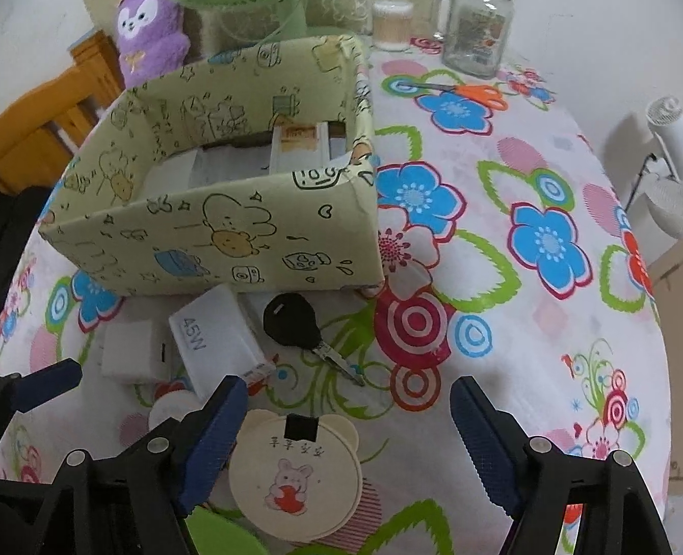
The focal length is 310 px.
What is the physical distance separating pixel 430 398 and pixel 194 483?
0.137 metres

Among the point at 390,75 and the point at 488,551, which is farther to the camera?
the point at 390,75

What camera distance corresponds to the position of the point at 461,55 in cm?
29.9

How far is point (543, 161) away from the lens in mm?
244

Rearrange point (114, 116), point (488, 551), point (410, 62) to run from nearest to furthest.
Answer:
point (488, 551) → point (114, 116) → point (410, 62)

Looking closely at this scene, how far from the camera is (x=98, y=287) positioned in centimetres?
21.3

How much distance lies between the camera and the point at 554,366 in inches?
6.42

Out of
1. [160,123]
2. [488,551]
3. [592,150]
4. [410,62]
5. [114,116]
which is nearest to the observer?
[488,551]

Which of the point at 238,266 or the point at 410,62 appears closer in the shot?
the point at 238,266

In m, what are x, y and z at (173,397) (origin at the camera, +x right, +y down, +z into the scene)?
(-0.099, 0.069, 0.155)

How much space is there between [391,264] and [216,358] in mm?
122

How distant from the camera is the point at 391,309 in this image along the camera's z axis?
0.189 meters

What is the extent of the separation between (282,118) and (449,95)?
19.5 centimetres

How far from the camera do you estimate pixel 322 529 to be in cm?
12.6

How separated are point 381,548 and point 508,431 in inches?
4.85

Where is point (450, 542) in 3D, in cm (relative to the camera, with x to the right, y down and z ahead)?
(6.2, 14.9, 12.3)

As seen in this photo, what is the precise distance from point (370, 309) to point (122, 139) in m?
0.230

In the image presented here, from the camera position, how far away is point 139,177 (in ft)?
0.691

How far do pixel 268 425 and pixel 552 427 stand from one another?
0.173m

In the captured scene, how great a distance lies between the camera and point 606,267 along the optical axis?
0.191 meters

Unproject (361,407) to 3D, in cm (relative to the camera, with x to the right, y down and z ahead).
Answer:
(1.1, 7.2, 16.4)

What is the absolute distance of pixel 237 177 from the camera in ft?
0.783

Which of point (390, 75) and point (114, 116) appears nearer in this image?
point (114, 116)
